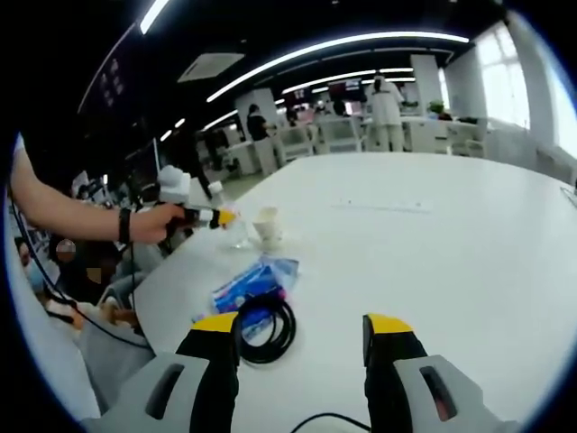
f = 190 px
Question: Please report the distance between the lens and pixel (386, 135). I need it in meters.
Answer: 2.27 meters

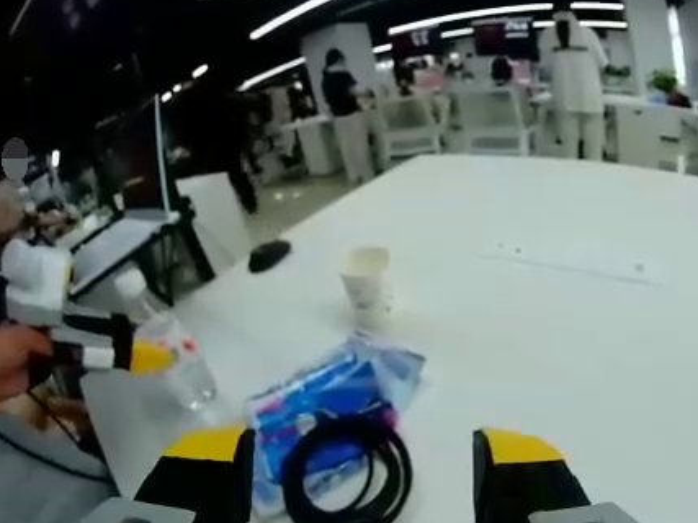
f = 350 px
Question: Please report the distance between the lens and pixel (582, 149). I need it in meters.
Answer: 2.16 meters

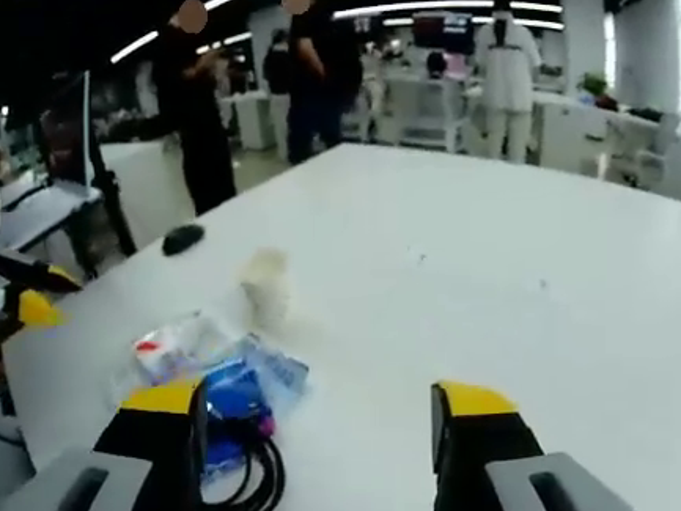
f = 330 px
Question: Please report the distance between the lens and pixel (455, 2). I need it in meters.
Answer: 3.78 meters

